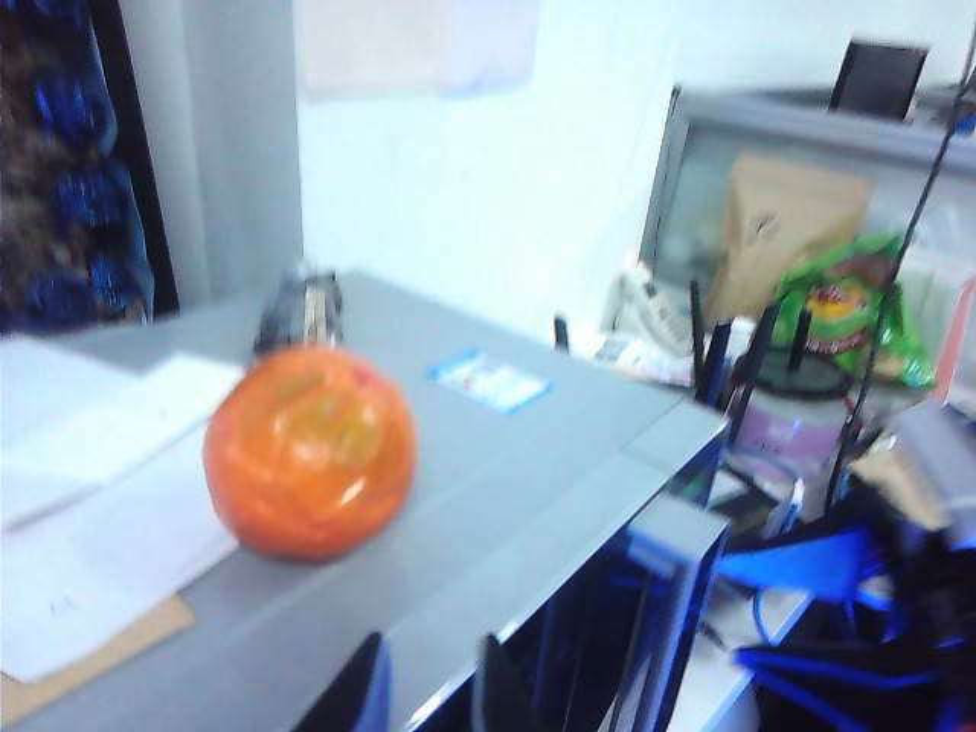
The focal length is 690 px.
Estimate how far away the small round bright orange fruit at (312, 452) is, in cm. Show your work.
Actual size: about 7.5 cm
Endpoints: (241, 539), (378, 374)
Size in the image = sqrt((378 - 241)^2 + (539 - 374)^2) = 214 px
Depth = focal length * actual size / size in the image = 690 * 7.5 / 214 = 24.2 cm
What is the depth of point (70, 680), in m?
0.21
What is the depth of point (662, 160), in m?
1.11
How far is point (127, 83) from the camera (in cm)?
53.4
